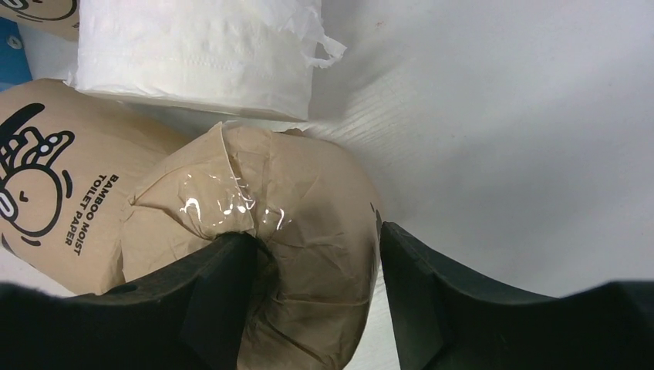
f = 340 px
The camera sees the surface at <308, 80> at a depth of 6.4 in.
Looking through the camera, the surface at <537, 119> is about 7.5 in away.
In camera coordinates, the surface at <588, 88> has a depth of 7.2 in.
